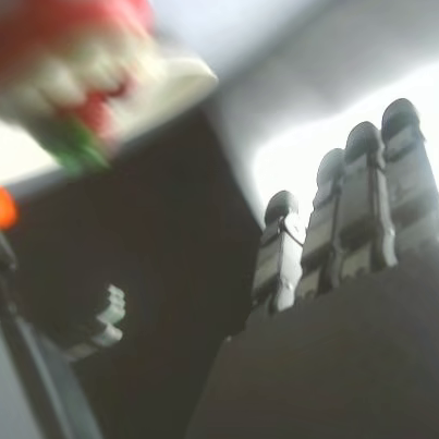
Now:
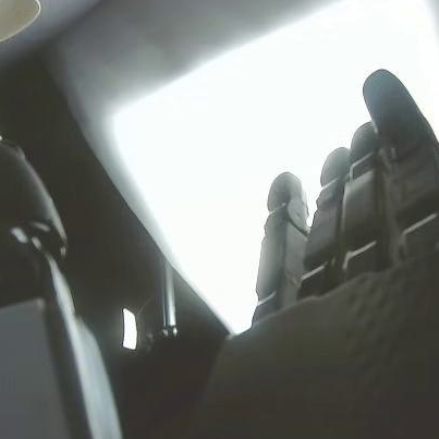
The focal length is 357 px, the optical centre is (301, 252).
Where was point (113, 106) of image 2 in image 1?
[260, 146]
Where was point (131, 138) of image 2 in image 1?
[278, 180]
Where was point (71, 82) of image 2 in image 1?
[226, 128]
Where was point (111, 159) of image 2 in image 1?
[258, 199]
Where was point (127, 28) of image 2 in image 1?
[281, 72]
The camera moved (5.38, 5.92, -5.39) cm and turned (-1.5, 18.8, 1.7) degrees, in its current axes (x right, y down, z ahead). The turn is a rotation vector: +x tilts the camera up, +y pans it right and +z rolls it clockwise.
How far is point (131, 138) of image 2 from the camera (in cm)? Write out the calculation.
Match in image 1: (278, 180)
Lens distortion: small
Without the rotation = (278, 180) rotated by (1.5, -18.8, -1.7) degrees = (150, 166)
Disparity in y = 166 - 138 = 28 px
Pixels from centre = 166 - 252 = -86 px
Depth = (focal length * move down - pixels from centre * move ahead) / disparity = (357 * 5.92 - (-86) * (-5.39)) / 28 = (2113.44 - 463.54) / 28 = 1649.9 / 28 = 58.9 cm
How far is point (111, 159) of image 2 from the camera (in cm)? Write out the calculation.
Match in image 1: (258, 199)
Lens distortion: small
Without the rotation = (258, 199) rotated by (1.5, -18.8, -1.7) degrees = (127, 187)
Disparity in y = 187 - 159 = 28 px
Pixels from centre = 187 - 252 = -65 px
Depth = (focal length * move down - pixels from centre * move ahead) / disparity = (357 * 5.92 - (-65) * (-5.39)) / 28 = (2113.44 - 350.35) / 28 = 1763.09 / 28 = 63.0 cm
